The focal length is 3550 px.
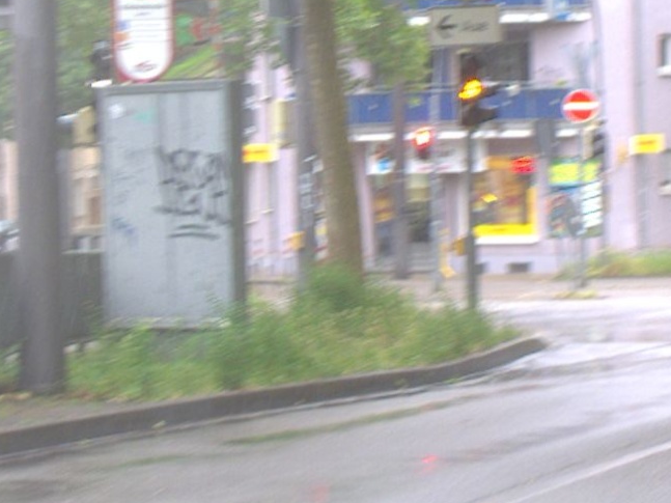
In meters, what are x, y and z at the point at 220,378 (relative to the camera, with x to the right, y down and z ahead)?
(-0.81, 0.88, 25.00)

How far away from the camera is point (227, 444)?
21.4 m

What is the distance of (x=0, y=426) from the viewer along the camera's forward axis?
68.7ft

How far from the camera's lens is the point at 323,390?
26.6 meters

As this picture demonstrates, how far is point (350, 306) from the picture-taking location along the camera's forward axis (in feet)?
107

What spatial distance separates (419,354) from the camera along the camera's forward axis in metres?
31.9

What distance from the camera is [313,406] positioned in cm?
2585

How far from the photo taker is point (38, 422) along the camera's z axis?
2144 centimetres

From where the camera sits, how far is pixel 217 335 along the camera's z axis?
26.5m

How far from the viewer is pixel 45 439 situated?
21148 millimetres

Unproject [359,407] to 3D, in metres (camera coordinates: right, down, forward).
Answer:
(0.18, 1.15, 26.65)
